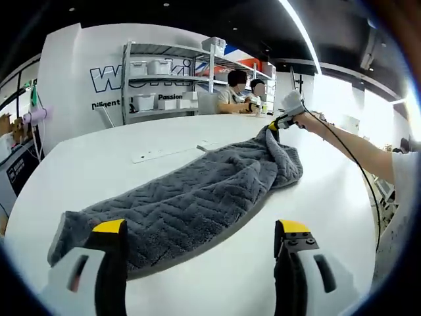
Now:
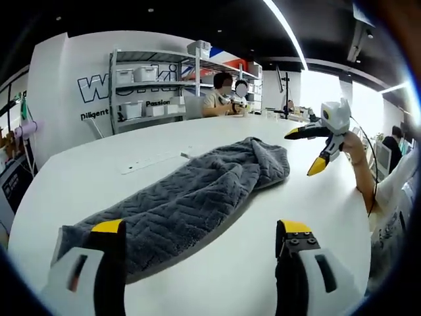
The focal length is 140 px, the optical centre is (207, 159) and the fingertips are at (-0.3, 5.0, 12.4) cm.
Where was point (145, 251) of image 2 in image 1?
[157, 245]
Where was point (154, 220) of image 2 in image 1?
[169, 211]
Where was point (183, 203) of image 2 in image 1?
[200, 195]
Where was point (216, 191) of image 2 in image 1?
[235, 185]
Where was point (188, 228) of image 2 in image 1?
[206, 222]
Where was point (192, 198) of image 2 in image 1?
[210, 191]
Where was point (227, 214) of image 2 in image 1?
[246, 211]
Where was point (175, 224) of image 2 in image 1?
[192, 217]
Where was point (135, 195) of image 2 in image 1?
[148, 185]
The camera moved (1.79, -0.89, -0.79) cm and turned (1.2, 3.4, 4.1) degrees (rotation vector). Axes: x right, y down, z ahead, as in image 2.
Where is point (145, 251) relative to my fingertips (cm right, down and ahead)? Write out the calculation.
In image 1: (157, 245)
Lens distortion: too large to triangulate
Estimated depth ≈ 11.7 cm
Right of the camera ≈ -6.7 cm
Down from the camera ≈ 10.1 cm
Offset = (right, down, depth) - fingertips = (-6.7, 10.1, 11.7) - (-0.3, 5.0, 12.4) = (-6.4, 5.1, -0.7) cm
Between the fingers? no
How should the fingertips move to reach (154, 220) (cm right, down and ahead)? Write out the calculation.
In image 1: (169, 211)
Lens distortion: too large to triangulate
Estimated depth ≈ 15.5 cm
Right of the camera ≈ -6.6 cm
Down from the camera ≈ 7.6 cm
Offset = (right, down, depth) - fingertips = (-6.6, 7.6, 15.5) - (-0.3, 5.0, 12.4) = (-6.3, 2.6, 3.1) cm
Between the fingers? no
